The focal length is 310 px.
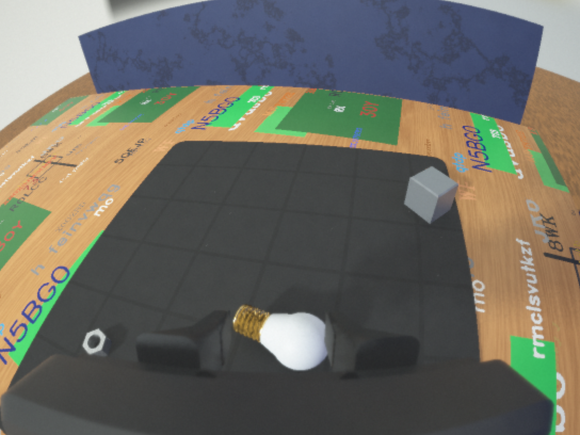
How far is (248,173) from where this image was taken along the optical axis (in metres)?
0.284

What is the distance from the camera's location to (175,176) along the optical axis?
0.291 metres

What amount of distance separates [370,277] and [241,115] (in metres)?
0.278

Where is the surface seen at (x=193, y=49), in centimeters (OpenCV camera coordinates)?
(-18.9, -33.7, 54.5)

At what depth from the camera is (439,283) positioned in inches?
7.28

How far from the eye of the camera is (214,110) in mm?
406

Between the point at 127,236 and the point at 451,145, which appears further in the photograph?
the point at 451,145

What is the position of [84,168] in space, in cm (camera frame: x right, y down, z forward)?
(-25.6, -6.3, 33.2)

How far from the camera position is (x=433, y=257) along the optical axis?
200 mm

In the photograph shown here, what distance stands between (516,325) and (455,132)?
24.6 cm

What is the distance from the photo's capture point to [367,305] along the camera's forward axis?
0.179 m

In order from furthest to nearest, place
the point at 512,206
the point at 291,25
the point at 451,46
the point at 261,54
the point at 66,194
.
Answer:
the point at 261,54 → the point at 291,25 → the point at 451,46 → the point at 66,194 → the point at 512,206

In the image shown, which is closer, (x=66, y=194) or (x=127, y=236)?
(x=127, y=236)

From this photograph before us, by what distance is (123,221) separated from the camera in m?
0.249

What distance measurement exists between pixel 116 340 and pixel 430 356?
189mm

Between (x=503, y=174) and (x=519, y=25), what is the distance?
0.280m

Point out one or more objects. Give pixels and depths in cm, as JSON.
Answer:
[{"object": "block", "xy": [431, 194], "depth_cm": 20.8}, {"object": "bulb", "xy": [285, 335], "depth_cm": 14.0}, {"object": "nut", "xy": [94, 340], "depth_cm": 16.3}]

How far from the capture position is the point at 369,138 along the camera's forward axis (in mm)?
323
